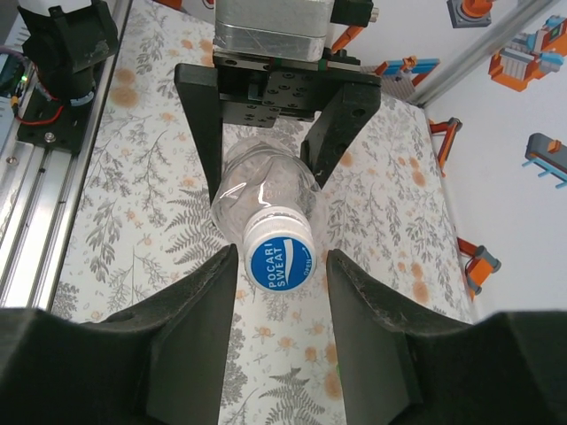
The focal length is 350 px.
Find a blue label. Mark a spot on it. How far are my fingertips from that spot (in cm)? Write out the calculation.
Where the fingertips would meet: at (281, 256), depth: about 14.9 cm
Blue label: at (282, 261), depth: about 13.9 cm
Forward = object depth - fingertip depth = 13.9 - 14.9 = -1.0 cm
Right of the fingertips: about 0.1 cm
Down from the fingertips: about 0.1 cm
Distance = sqrt(forward^2 + right^2 + down^2) = sqrt((-1.0)^2 + 0.1^2 + 0.1^2) = 1.0 cm
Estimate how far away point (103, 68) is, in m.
0.53
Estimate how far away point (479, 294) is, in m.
0.72
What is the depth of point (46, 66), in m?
0.40
